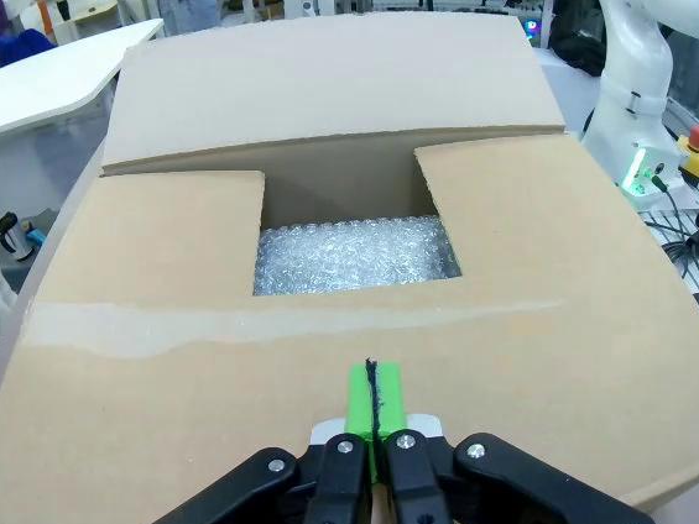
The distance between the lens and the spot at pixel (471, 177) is 260 mm.
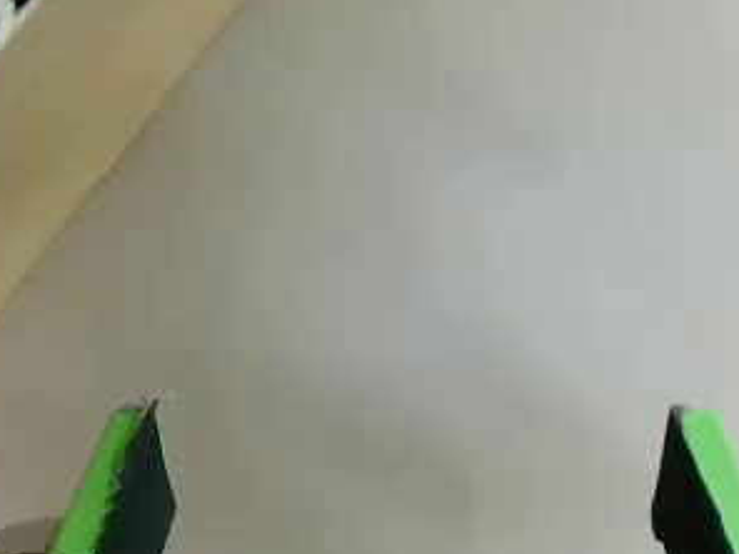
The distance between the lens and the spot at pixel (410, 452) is 255 mm.
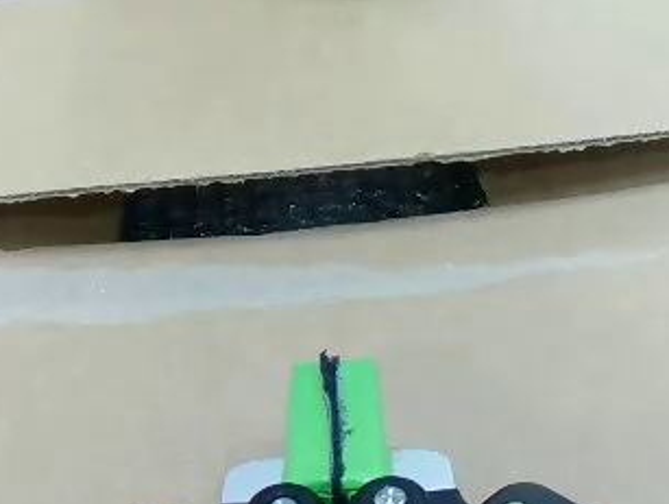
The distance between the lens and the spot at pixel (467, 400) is 162 mm.
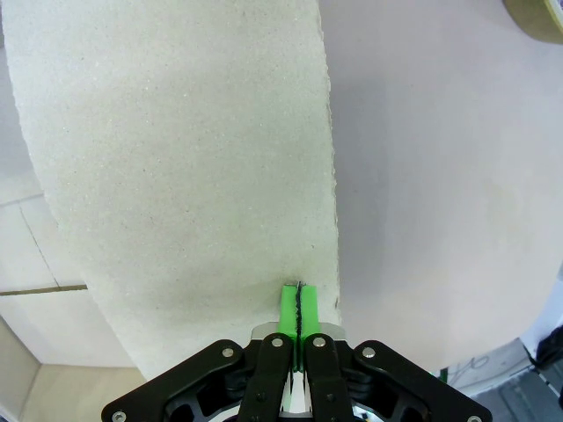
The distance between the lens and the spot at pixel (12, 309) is 254 mm.
